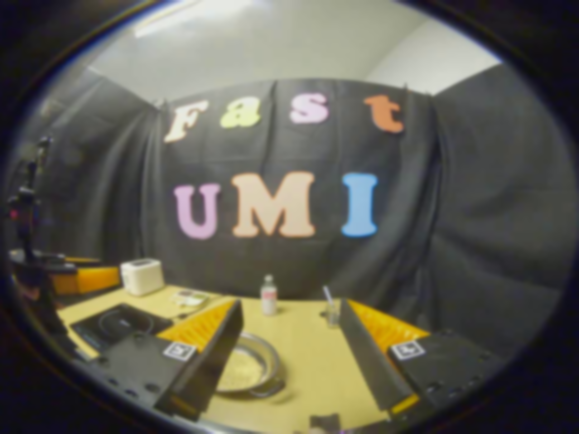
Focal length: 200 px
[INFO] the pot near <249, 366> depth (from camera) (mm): 361
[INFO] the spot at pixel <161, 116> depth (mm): 940
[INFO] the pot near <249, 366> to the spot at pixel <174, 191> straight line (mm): 960
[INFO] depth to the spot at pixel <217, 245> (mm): 889
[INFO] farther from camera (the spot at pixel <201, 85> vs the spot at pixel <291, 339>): spot at pixel <201, 85>
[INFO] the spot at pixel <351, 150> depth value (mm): 834
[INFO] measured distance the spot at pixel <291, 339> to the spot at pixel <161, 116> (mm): 1577
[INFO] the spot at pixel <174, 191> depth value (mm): 905
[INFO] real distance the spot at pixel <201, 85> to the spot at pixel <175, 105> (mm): 237
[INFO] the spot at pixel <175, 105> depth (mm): 937
